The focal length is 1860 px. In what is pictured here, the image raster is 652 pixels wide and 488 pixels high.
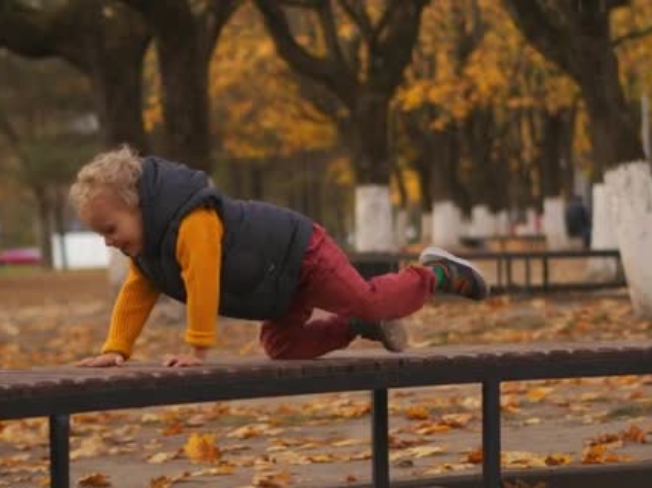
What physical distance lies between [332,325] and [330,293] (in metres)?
0.24

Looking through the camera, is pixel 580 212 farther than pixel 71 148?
No

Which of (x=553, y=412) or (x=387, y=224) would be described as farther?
(x=387, y=224)

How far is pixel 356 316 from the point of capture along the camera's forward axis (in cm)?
698

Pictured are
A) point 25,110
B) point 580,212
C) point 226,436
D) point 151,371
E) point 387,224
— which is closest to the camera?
point 151,371

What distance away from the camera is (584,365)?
7059 millimetres

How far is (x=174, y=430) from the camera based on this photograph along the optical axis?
1088 cm

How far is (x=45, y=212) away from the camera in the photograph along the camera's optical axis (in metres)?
66.3

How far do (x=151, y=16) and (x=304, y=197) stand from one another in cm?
4605

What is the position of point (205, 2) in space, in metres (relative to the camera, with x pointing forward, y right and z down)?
(24.81, -1.61, -3.23)

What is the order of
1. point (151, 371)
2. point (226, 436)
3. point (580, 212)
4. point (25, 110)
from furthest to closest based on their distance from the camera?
point (25, 110) → point (580, 212) → point (226, 436) → point (151, 371)

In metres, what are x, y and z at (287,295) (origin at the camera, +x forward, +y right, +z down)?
(6.86, -0.14, 0.19)

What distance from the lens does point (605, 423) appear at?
1005cm

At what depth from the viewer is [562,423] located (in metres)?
10.2

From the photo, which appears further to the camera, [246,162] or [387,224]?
[246,162]

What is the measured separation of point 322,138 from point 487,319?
112ft

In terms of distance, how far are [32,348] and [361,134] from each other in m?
9.26

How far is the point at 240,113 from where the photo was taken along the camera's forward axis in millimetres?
48812

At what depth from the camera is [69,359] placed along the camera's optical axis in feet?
56.7

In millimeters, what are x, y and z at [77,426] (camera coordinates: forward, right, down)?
(11671, -1563, 1146)

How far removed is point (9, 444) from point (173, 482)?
3.06 meters

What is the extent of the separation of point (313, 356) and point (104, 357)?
2.80 feet

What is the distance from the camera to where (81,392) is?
19.6ft
